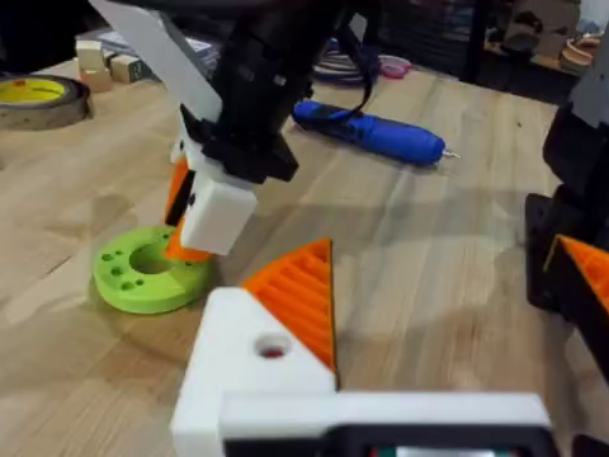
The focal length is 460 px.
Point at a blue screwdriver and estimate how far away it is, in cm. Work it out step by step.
Location: (397, 140)
Edges: (371, 151), (379, 119)
Apparent span = √((379 − 371)² + (151 − 119)²) = 33 px
Actual span ≈ 4.1 cm
Distance from the camera = focal length × actual span / apparent span = 460 × 4.1 / 33 = 57.2 cm
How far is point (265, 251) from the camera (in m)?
0.43
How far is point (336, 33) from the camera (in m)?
0.29
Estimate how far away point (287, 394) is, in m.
0.11
